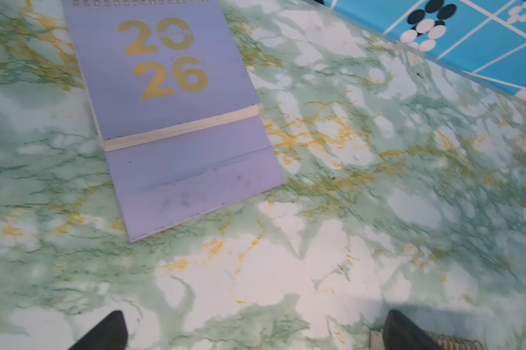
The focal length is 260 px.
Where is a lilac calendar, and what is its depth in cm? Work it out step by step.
Pixel: (189, 153)
Opposite edges: (96, 121), (248, 76)
Apparent size = √((248 − 96)² + (121 − 76)²) = 159 px
Actual size ≈ 15.3 cm
Distance = focal length × actual size / apparent size = 260 × 15.3 / 159 = 25.0 cm
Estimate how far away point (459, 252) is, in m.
0.335
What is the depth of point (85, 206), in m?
0.216
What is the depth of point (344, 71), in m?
0.355
